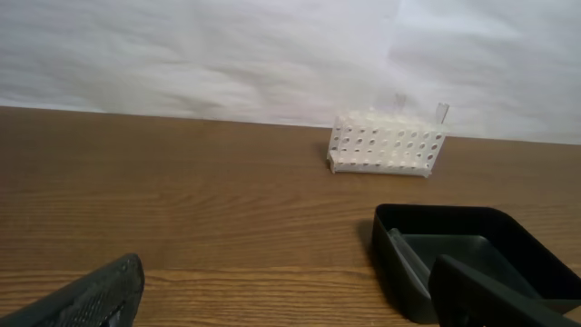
Input: Before grasping the rack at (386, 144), should you move the gripper right? Write 1 for yes and 0 for no.
Output: 1
Input: If the hand keeps moving straight where it points, how far until the fingertips are level with the rack?
Output: 0.382 m.
